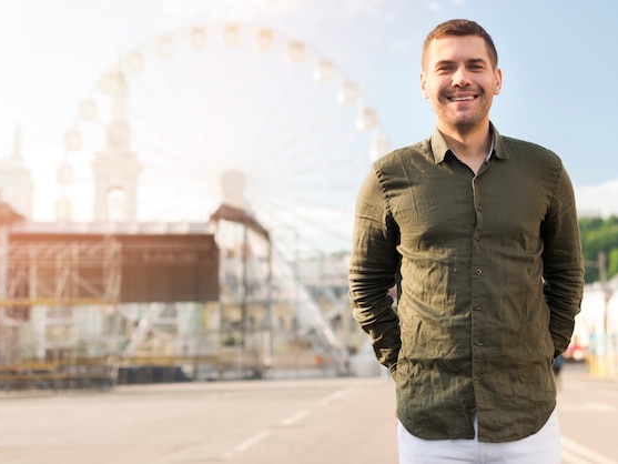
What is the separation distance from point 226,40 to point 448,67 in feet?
141

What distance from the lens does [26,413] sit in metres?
19.4

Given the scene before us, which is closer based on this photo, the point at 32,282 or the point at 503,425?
the point at 503,425

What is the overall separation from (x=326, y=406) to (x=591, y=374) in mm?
30560

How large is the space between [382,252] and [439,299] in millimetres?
261

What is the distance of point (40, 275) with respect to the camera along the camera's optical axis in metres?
43.5

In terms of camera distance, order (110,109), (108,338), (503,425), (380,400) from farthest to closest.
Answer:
1. (110,109)
2. (108,338)
3. (380,400)
4. (503,425)

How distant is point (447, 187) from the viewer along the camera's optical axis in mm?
2441

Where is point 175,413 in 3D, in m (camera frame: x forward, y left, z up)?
(17.66, 2.17, -2.96)

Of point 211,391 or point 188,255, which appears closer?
point 211,391

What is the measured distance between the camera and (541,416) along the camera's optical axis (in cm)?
239

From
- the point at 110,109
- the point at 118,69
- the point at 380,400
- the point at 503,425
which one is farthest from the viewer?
the point at 110,109

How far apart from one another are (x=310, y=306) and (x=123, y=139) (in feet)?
95.0

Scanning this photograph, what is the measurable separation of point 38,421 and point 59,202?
28629 mm

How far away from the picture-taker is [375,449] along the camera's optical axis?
988 centimetres

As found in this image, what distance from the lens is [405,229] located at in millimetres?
2474

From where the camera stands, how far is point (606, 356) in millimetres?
43244

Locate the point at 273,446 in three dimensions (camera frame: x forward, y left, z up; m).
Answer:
(10.35, 0.34, -2.06)

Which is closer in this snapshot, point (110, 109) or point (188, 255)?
point (188, 255)

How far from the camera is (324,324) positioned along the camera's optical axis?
5137 cm

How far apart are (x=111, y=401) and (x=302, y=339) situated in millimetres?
29462

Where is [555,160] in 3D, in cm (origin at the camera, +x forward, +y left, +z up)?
(255, -58, 17)

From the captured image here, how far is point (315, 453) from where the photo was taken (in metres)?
9.52
